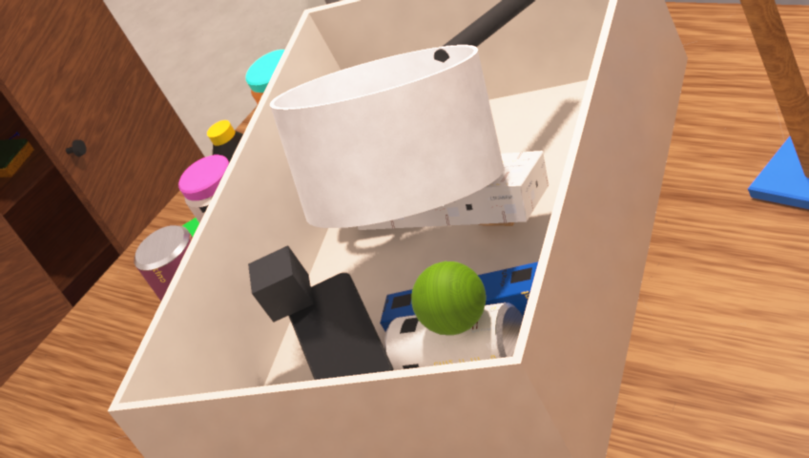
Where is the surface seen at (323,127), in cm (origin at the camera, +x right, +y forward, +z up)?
(-7.1, 142.0, 9.0)

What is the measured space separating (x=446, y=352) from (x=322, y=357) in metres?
0.121

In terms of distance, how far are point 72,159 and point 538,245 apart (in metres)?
1.174

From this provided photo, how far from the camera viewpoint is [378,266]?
1.693 metres

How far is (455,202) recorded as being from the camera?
1.551 meters

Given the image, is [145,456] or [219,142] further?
[219,142]

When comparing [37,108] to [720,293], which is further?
[37,108]

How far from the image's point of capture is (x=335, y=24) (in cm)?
181.9

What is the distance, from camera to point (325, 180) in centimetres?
144.2

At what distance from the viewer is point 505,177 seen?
60.85 inches

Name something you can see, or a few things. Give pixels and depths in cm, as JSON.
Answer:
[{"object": "pot", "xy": [395, 132], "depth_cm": 140.8}, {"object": "block", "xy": [280, 283], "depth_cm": 151.8}]

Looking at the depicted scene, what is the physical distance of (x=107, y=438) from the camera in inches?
66.06

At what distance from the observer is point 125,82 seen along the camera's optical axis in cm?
275.3

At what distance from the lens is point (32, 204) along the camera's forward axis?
2.968 metres

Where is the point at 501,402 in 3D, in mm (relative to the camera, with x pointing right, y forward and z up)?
(77, 1269, -137)

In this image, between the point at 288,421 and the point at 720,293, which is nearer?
the point at 288,421

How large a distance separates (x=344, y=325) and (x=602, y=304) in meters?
0.257

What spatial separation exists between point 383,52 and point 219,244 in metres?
0.359
